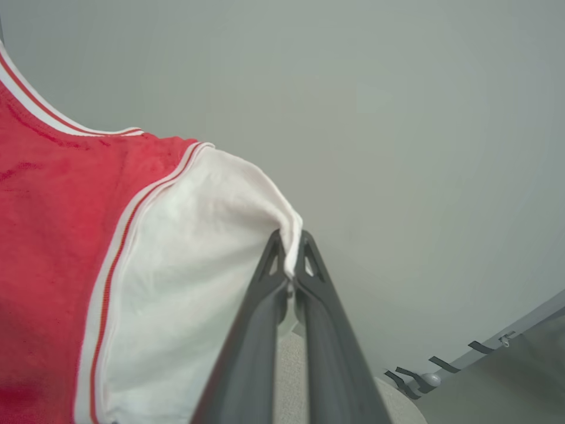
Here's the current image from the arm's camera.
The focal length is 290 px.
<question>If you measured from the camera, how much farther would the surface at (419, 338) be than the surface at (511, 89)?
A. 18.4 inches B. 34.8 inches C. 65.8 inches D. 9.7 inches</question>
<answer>D.</answer>
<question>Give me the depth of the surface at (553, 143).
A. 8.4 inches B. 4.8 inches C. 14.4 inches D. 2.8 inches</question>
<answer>C.</answer>
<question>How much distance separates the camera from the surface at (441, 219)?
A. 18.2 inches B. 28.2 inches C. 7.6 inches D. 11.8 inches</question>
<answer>A.</answer>
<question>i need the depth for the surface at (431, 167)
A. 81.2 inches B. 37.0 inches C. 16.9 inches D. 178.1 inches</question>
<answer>C.</answer>
